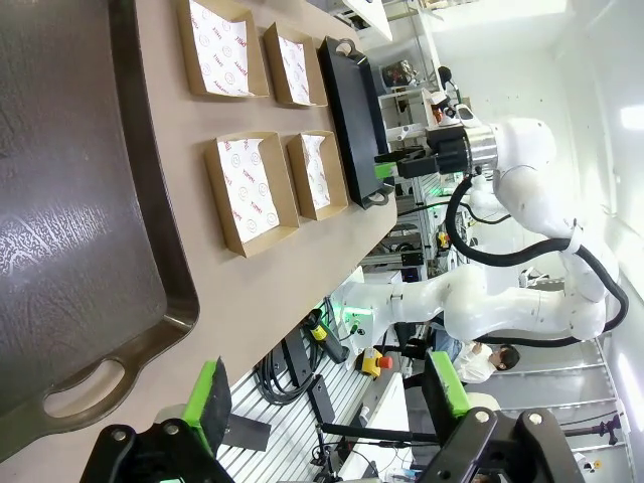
Say the depth of the spot at <354, 414>. (Unit: centimeters)
The spot at <354, 414> sits about 104.8 cm away.

Say the depth of the spot at <136, 110>. (Unit: centimeters)
The spot at <136, 110> sits about 30.0 cm away.

Say the depth of the spot at <91, 389>. (Unit: centimeters)
The spot at <91, 389> sits about 24.8 cm away.

Say the depth of the spot at <207, 342>. (Unit: centimeters)
The spot at <207, 342> sits about 38.4 cm away.

Say the depth of the spot at <137, 194>. (Unit: centimeters)
The spot at <137, 194> sits about 31.7 cm away.

Say the depth of the spot at <232, 192>. (Unit: centimeters)
The spot at <232, 192> sits about 44.6 cm away.

